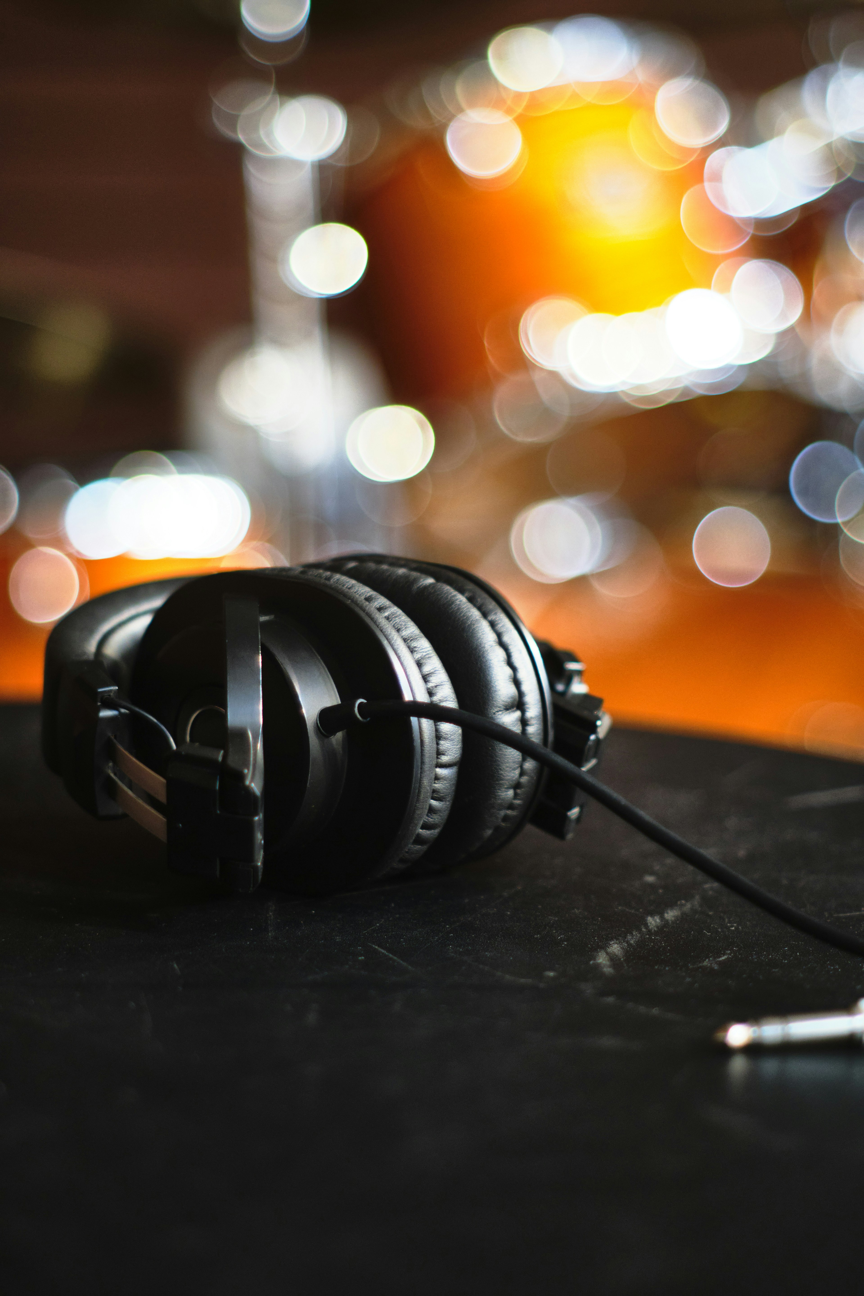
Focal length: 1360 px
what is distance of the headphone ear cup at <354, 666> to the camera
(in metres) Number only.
0.397
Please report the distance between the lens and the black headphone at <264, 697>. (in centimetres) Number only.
39.1
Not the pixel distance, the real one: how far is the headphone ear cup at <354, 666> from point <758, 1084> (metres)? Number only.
0.160
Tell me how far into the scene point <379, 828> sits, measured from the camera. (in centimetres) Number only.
39.1
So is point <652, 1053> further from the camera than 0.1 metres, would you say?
yes
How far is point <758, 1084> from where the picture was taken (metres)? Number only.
0.312
